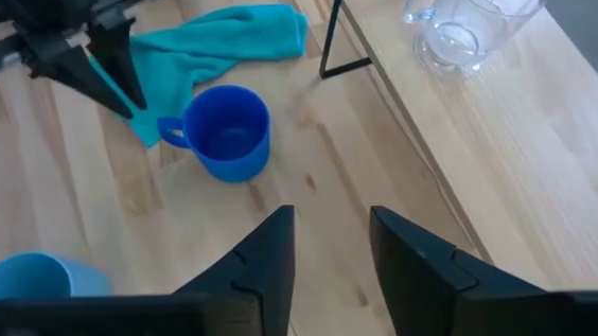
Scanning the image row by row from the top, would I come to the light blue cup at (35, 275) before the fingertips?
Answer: no
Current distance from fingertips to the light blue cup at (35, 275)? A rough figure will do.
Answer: 33 cm
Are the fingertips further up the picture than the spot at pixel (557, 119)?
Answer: no
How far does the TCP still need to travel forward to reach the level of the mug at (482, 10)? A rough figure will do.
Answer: 17 cm
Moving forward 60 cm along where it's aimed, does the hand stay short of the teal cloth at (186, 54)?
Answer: no
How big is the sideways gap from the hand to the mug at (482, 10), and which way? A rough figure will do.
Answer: 11 cm to the right
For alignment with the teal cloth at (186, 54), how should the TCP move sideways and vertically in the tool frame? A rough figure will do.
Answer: 17 cm to the left, then 3 cm up
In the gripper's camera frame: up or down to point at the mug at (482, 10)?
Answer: up
